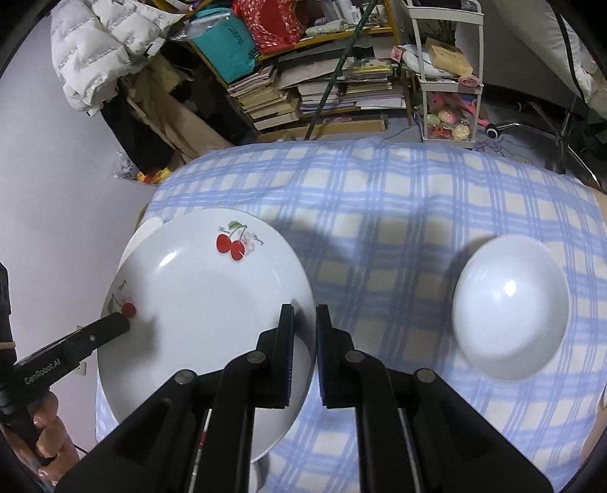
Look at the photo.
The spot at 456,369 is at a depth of 0.150 metres.
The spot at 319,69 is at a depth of 0.661 metres.
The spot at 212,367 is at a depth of 0.137 metres.
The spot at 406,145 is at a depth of 0.269 metres.
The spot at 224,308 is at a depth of 0.154 metres.
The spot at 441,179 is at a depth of 0.216 metres.
